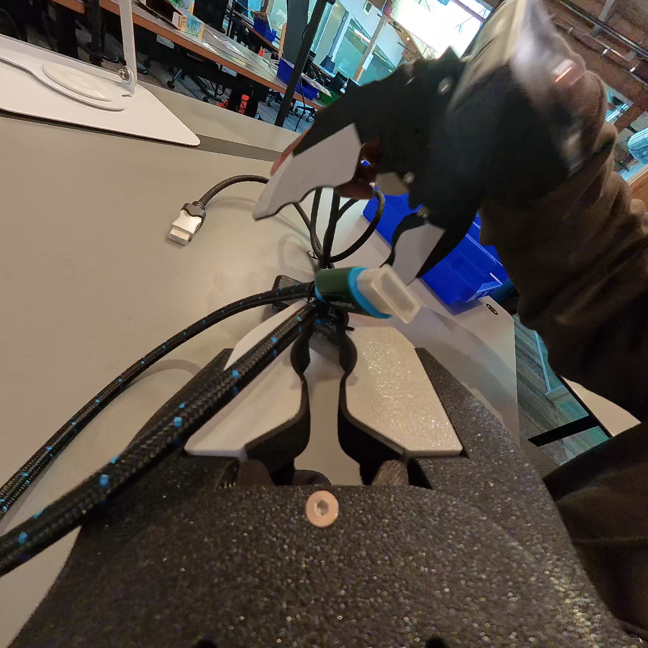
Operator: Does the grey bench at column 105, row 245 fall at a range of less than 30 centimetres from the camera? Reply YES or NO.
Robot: YES.
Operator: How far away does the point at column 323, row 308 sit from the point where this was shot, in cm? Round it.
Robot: Approximately 11 centimetres.
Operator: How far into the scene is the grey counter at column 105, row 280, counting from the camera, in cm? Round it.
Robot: It's roughly 19 centimetres from the lens.
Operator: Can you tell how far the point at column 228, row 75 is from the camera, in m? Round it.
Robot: It's roughly 1.67 metres from the lens.
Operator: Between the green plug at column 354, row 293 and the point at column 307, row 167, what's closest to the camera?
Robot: The green plug at column 354, row 293 is nearer.
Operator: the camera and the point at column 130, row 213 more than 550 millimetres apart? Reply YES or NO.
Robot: NO.
